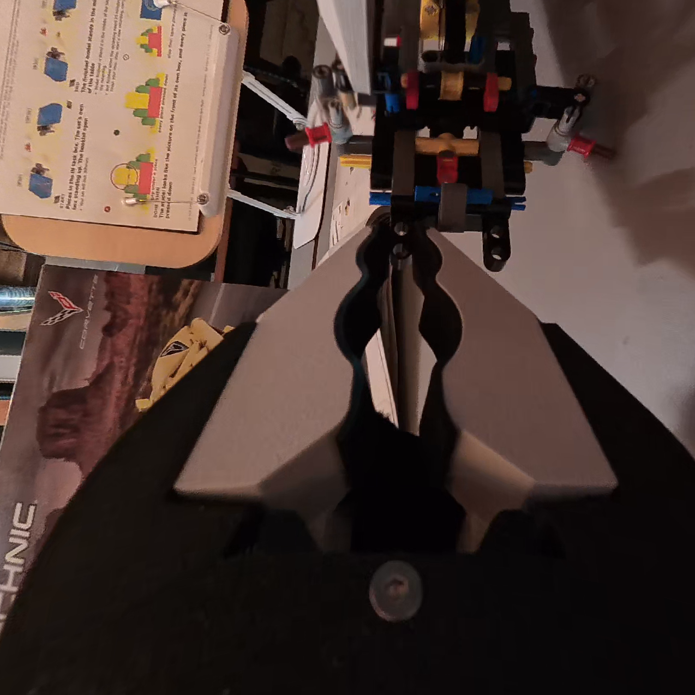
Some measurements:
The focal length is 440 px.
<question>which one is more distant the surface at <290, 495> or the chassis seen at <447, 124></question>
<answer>The chassis seen at <447, 124>.</answer>
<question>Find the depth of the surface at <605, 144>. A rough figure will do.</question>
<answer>14 centimetres.</answer>
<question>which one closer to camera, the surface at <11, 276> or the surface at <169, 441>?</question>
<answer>The surface at <169, 441>.</answer>
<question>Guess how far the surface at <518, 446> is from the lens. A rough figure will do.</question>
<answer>7 centimetres.</answer>
